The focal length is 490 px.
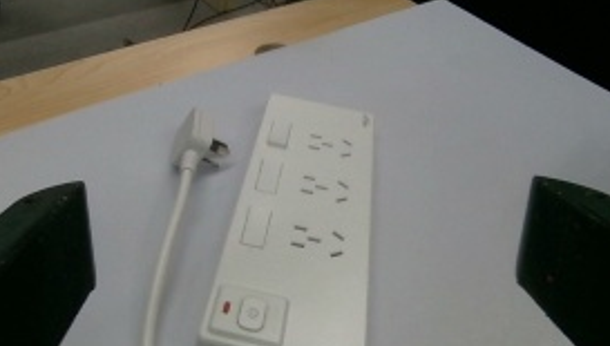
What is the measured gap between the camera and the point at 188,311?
27.1 cm

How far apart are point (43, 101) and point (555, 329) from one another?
419mm

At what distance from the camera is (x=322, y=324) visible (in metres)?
0.257

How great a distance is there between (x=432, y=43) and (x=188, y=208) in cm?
35.0

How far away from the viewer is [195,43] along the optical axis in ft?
1.643

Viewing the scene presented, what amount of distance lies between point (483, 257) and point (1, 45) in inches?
62.08

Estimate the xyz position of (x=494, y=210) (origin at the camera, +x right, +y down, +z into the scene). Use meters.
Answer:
(0.140, 0.028, 0.376)

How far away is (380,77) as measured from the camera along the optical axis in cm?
47.9

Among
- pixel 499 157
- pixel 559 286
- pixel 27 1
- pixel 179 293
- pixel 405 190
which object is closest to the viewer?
pixel 559 286

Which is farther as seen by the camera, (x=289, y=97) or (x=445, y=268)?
(x=289, y=97)

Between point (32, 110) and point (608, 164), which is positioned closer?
point (32, 110)

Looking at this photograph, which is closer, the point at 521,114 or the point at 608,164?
the point at 608,164

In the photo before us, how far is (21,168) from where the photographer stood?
319 mm

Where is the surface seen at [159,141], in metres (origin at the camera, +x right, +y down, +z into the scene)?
(-0.111, -0.024, 0.361)

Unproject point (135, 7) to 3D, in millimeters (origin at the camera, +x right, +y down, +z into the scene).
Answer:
(-617, -600, 1700)

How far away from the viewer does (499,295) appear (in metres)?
0.322

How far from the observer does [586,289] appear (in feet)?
0.280

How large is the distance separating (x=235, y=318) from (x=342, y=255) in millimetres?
76

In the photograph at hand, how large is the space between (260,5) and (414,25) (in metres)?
1.334

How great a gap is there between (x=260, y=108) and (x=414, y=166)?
135mm

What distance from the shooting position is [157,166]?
34.4 centimetres

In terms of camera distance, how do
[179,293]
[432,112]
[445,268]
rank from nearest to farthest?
[179,293]
[445,268]
[432,112]

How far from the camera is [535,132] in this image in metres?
0.456
